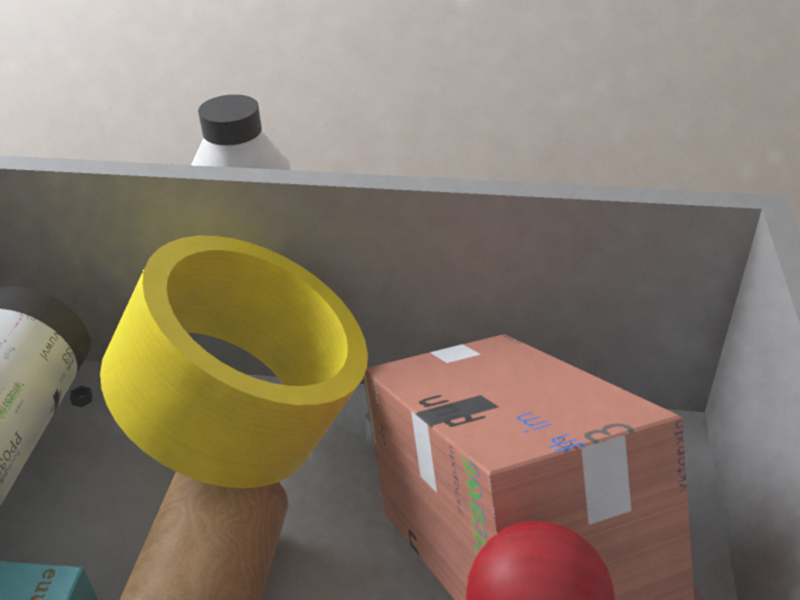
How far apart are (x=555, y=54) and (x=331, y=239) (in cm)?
42.6

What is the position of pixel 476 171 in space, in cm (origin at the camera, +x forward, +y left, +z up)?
(81.8, -7.3, 12.2)

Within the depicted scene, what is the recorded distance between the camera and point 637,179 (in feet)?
2.59

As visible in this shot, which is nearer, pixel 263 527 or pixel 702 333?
pixel 263 527

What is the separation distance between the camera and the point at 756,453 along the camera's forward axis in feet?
1.07

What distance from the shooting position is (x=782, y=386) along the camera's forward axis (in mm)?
301

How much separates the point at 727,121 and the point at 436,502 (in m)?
0.56

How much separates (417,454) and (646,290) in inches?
5.37

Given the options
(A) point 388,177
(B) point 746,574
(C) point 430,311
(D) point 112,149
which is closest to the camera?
(B) point 746,574

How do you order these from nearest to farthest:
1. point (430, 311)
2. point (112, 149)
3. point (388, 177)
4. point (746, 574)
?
point (746, 574)
point (388, 177)
point (430, 311)
point (112, 149)

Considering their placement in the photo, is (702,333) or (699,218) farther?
(702,333)

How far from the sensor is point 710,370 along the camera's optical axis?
398 millimetres

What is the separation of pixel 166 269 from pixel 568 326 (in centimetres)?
18.1

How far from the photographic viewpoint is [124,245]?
15.83 inches

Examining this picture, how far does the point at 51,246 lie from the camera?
0.41 m

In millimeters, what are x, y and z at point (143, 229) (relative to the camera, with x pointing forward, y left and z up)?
(394, 118, 32)

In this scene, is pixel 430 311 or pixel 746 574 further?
pixel 430 311

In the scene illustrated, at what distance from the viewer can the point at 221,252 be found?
35.6 centimetres

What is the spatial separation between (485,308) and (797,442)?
15.1cm

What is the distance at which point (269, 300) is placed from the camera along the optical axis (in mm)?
377

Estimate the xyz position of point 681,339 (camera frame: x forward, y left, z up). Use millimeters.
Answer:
(389, -128, -18)

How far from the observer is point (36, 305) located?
0.37m

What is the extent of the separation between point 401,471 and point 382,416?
0.076ft
